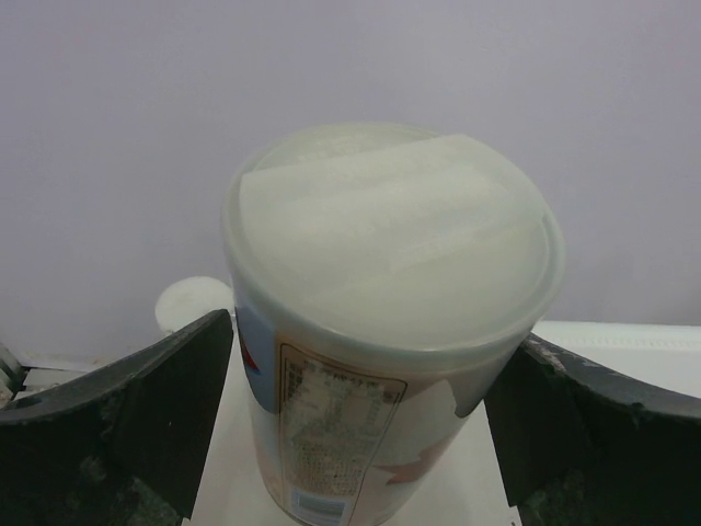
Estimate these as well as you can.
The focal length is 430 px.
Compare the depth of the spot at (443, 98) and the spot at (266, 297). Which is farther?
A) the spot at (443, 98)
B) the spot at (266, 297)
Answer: A
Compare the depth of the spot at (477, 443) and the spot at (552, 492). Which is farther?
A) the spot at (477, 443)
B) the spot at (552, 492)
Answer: A
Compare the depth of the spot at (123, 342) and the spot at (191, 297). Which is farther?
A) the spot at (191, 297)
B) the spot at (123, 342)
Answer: B
